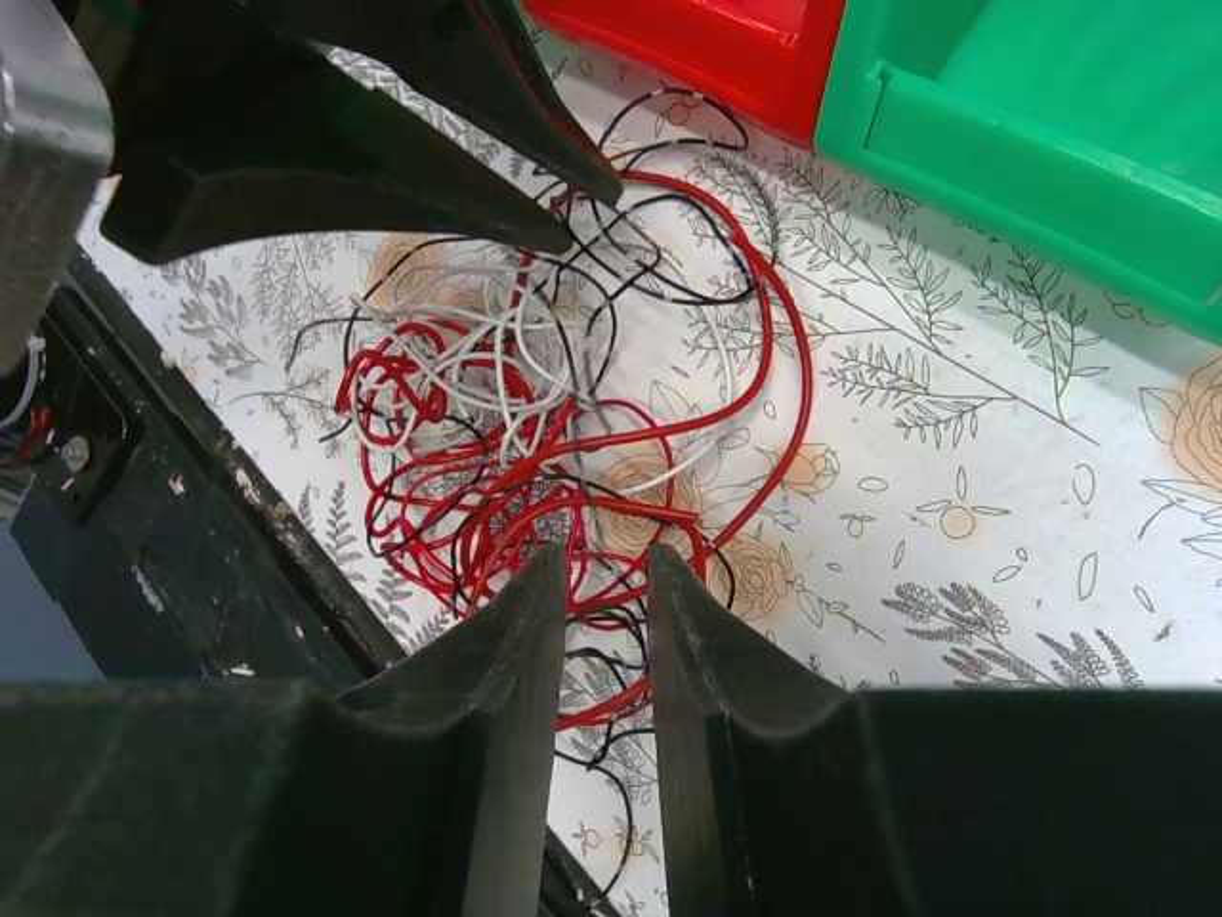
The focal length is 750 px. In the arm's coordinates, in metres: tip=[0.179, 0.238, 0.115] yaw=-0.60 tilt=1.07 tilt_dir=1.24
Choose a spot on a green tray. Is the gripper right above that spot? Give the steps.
Green tray: pixel (1110, 161)
Spot straight below the gripper: (746, 566)
Error right in the image ≈ 0.100 m
Error up in the image ≈ 0.090 m
Image right, in the arm's axes = (cos(yaw), sin(yaw)) = (cos(-0.60), sin(-0.60)) = (0.825, -0.565)
Image up, in the arm's axes = (-sin(yaw), cos(yaw)) = (0.565, 0.825)
Move = error right * image right + error up * image up = 0.100 * (0.825, -0.565) + 0.090 * (0.565, 0.825) = (0.133, 0.018) m
Target = tip + move = (0.179, 0.238) + (0.133, 0.018) = (0.312, 0.256) m
Distance to move = sqrt(0.133^2 + 0.018^2) = 0.134 m
Lined up (within 0.02 m)? 0.134 >= 0.02, so no
